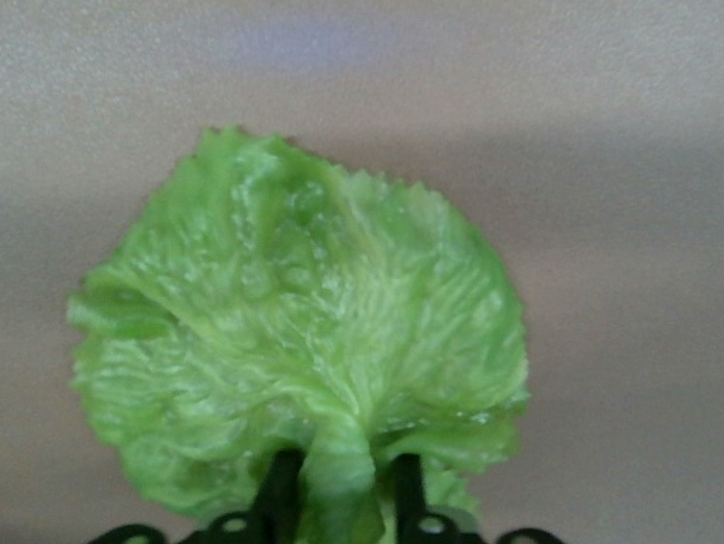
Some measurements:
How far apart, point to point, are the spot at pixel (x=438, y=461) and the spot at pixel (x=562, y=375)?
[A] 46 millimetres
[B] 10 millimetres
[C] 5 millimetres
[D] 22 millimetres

[A]

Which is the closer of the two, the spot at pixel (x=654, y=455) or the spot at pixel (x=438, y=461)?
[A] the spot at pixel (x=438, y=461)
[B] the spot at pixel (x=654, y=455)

[A]

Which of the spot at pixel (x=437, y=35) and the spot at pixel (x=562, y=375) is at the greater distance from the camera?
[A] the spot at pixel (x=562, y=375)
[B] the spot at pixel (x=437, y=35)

[A]

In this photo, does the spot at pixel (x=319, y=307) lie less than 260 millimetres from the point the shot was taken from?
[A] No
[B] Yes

[B]

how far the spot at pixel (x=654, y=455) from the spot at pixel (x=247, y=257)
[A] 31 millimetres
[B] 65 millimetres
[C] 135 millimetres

[C]

